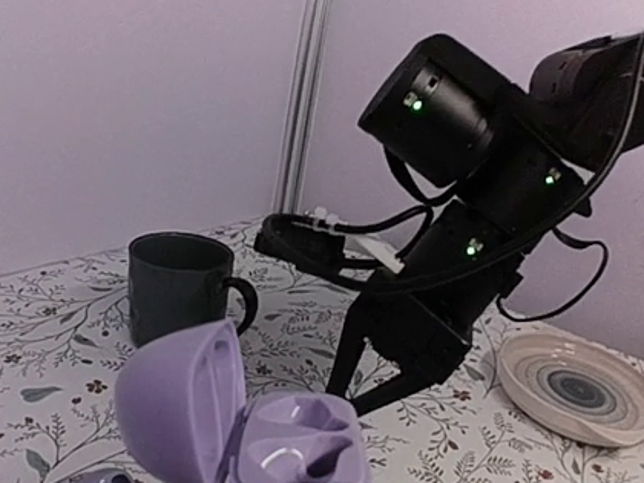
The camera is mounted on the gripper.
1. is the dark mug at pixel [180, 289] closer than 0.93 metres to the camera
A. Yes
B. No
A.
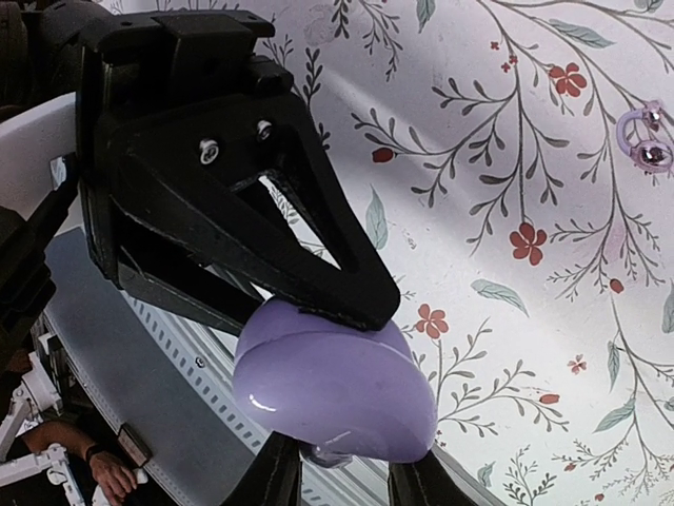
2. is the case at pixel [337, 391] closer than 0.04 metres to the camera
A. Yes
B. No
B.
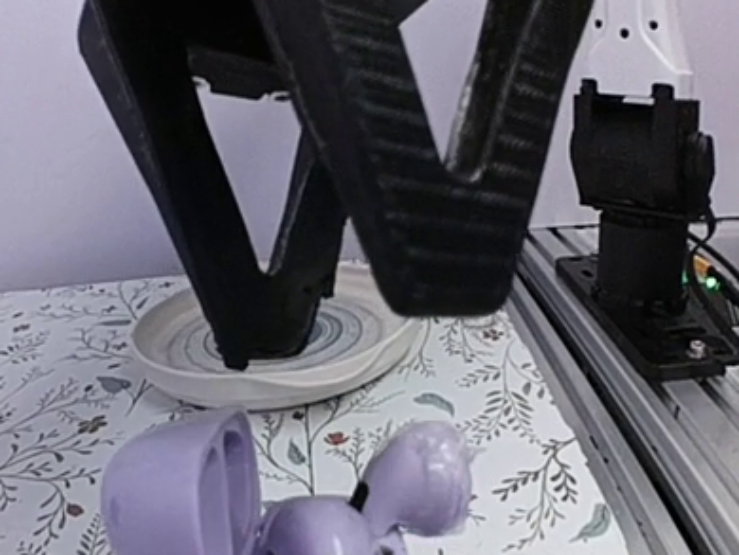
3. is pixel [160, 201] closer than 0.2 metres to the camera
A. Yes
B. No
A.
